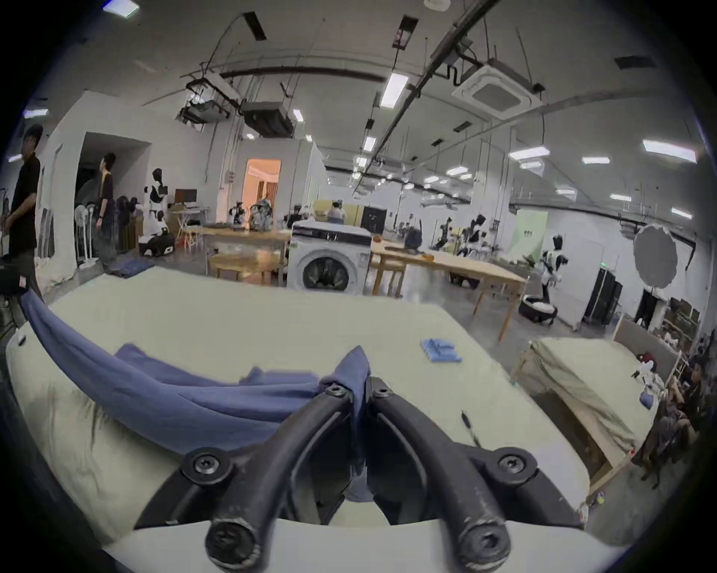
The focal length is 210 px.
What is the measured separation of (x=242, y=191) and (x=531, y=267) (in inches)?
302.88

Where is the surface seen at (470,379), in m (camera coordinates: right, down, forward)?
(0.356, 0.297, 0.572)

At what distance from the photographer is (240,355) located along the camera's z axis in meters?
0.519

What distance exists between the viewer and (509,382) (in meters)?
0.558

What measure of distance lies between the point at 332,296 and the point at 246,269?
1.022 metres

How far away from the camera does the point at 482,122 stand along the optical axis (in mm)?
4836

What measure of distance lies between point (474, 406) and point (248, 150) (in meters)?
7.415

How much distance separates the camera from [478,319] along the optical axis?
258.7cm

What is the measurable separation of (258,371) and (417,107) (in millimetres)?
8113

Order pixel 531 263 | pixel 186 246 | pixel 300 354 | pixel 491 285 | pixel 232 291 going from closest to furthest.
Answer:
1. pixel 300 354
2. pixel 232 291
3. pixel 531 263
4. pixel 186 246
5. pixel 491 285

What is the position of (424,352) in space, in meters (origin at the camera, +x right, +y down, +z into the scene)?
(0.229, 0.230, 0.697)

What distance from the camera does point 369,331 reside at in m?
0.777

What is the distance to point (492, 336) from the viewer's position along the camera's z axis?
2166mm

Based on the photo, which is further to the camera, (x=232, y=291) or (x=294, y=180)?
(x=294, y=180)

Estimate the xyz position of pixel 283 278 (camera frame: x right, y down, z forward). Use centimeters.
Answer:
(-69.2, -7.2, 189.8)

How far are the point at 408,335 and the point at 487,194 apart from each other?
665.6cm

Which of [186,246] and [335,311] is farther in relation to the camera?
[186,246]

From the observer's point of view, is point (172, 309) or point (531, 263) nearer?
point (172, 309)

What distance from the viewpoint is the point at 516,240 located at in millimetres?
4143

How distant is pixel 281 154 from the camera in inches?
207.71

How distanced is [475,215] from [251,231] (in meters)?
6.464

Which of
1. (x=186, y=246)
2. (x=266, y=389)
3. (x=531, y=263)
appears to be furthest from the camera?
(x=186, y=246)

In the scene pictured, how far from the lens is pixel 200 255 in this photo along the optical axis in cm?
310.5
